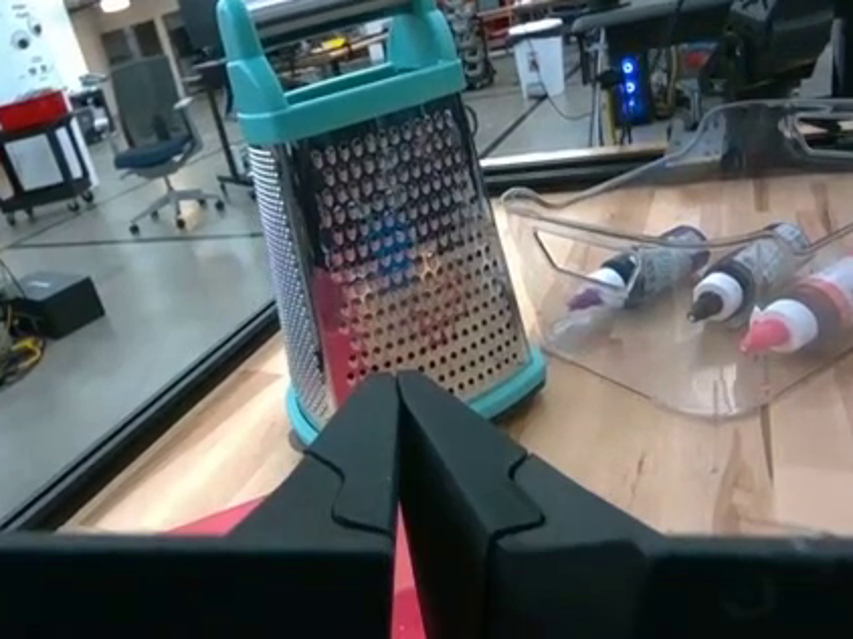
If this image were shown on a transparent display and viewed from its front, is the small bottle at pixel [837, 296] to the left or right of the grater?
right
Splitting the picture with one vertical line so the grater and the small bottle at pixel [837, 296] land on different sides, which side gets the grater: left or right?
left
